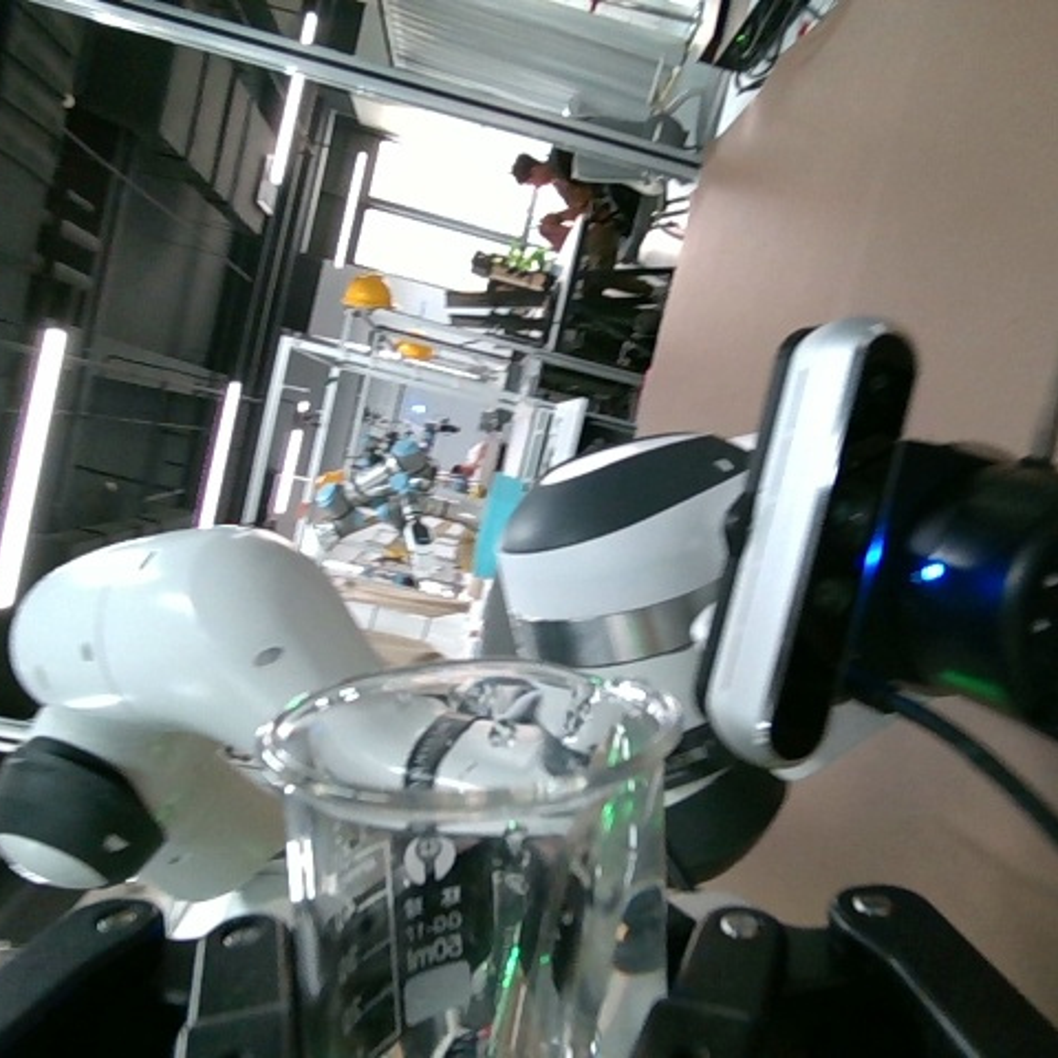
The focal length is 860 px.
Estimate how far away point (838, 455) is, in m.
0.158
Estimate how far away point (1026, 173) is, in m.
0.498
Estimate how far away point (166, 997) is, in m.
0.099
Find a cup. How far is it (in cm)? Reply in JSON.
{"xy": [474, 803], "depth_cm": 9.8}
